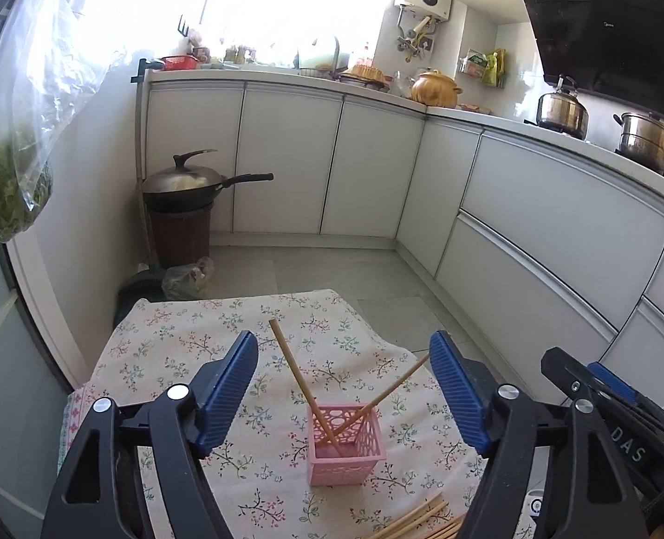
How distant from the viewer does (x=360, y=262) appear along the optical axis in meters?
1.374

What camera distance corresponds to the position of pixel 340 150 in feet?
3.762

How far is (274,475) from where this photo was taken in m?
0.290

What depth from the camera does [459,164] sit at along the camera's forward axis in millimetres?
970

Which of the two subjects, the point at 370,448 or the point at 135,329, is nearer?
the point at 370,448

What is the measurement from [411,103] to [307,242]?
81.3 cm

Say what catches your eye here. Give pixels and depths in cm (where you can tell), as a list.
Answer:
- pink holder (346,447)
- floral-clothed worktop (183,331): 45.6 cm

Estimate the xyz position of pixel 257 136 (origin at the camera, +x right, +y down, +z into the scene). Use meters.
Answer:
(-0.300, -0.526, 1.022)

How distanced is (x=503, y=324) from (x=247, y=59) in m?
1.803

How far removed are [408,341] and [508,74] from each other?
5.169ft

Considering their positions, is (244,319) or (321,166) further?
(321,166)

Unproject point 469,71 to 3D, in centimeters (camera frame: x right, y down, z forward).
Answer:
(75.4, -110.5, 117.2)

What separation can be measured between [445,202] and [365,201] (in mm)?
392

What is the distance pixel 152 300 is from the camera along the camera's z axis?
2.575 feet

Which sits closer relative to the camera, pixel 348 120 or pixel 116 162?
pixel 116 162

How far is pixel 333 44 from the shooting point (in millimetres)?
1164

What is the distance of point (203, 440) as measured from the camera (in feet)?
0.218

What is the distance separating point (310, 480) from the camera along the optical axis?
0.272m
